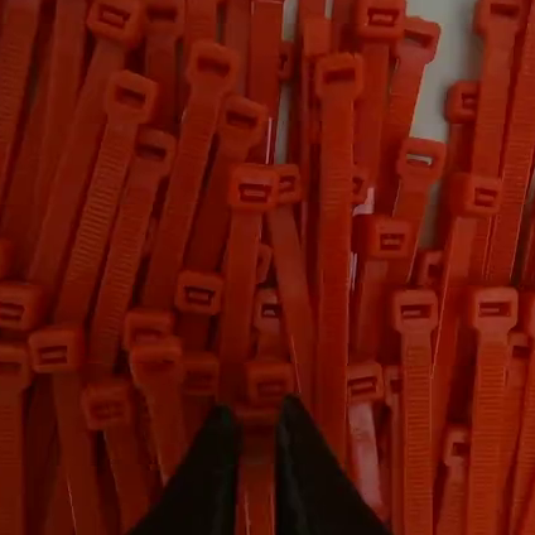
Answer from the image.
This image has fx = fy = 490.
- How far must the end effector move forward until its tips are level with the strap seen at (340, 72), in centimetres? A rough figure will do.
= 3
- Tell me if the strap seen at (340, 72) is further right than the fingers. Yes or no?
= yes
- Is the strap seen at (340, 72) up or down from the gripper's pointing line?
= up
